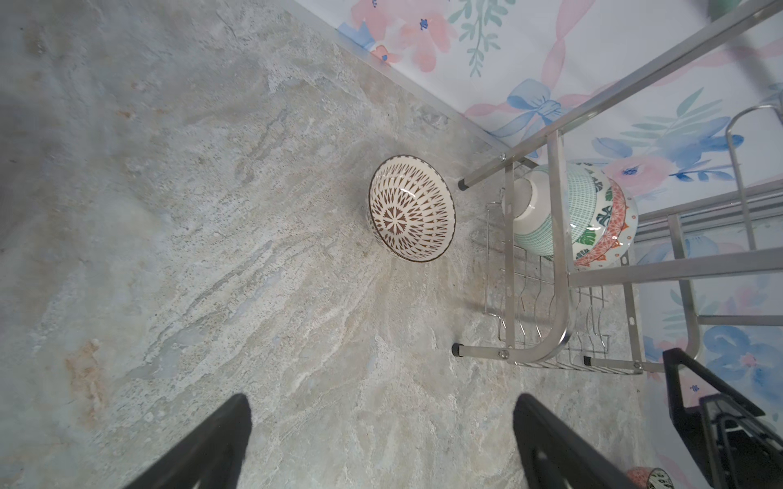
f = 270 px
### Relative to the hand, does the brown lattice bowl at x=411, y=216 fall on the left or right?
right

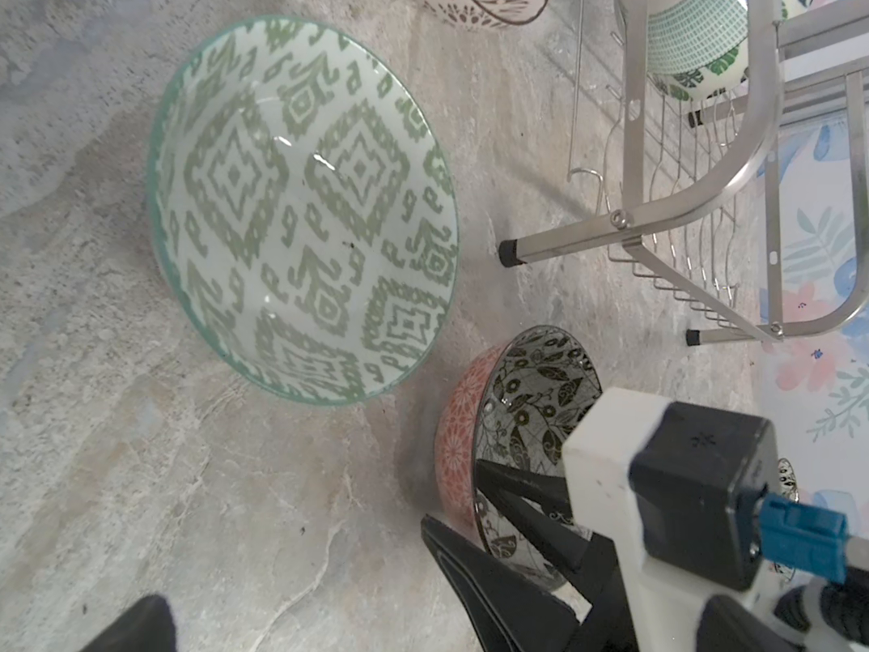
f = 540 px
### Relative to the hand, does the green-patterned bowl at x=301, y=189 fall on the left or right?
left

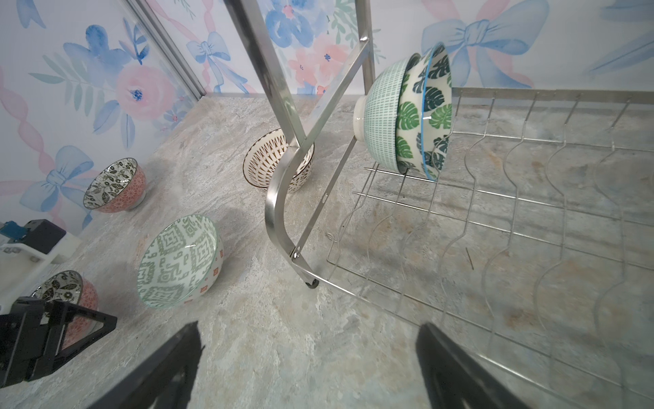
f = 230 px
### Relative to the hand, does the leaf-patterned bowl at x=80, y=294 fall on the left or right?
left

